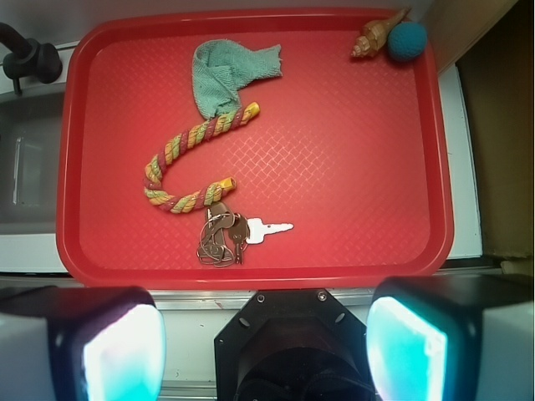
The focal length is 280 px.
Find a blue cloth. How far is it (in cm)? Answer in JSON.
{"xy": [226, 71], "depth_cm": 28.3}
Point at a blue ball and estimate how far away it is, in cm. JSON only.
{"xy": [406, 40], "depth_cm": 26.5}
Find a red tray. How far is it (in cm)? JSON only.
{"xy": [360, 167], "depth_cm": 28.7}
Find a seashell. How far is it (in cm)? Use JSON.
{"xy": [375, 35], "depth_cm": 27.1}
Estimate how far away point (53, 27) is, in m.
0.294
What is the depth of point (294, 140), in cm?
29.2
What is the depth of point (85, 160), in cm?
30.0
